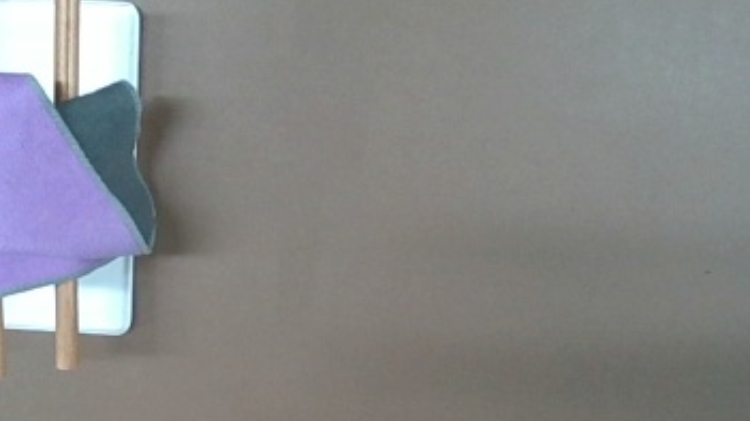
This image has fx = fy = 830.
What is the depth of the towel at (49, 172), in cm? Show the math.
Real size ~ 11.1 cm
Endpoints: (47, 98), (53, 282)
Apparent size = sqrt((53 - 47)**2 + (282 - 98)**2) = 184 px
Distance from the camera = focal length * real size / apparent size = 830 * 11.1 / 184 = 50.1 cm
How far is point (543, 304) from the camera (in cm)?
61.5
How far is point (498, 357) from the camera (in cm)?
62.3
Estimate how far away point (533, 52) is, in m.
0.58
